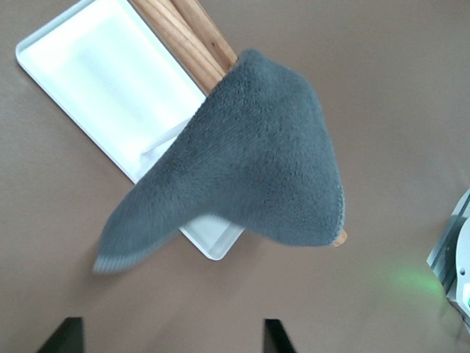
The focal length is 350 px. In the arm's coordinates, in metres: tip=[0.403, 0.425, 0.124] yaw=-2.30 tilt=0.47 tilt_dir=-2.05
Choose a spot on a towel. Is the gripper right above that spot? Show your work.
Towel: pixel (266, 176)
Where the gripper would land: (114, 279)
Error right in the image: about 0.061 m
Error up in the image: about 0.074 m
Image right, in the arm's axes = (cos(yaw), sin(yaw)) = (cos(-2.30), sin(-2.30)) = (-0.666, -0.746)
Image up, in the arm's axes = (-sin(yaw), cos(yaw)) = (0.746, -0.666)
Move = error right * image right + error up * image up = 0.061 * (-0.666, -0.746) + 0.074 * (0.746, -0.666) = (0.015, -0.095) m
New position = tip + move = (0.403, 0.425) + (0.015, -0.095) = (0.418, 0.330) m
Length of the move = sqrt(0.015^2 + (-0.095)^2) = 0.096 m
Lined up (within 0.02 m)? 0.096 >= 0.02, so no
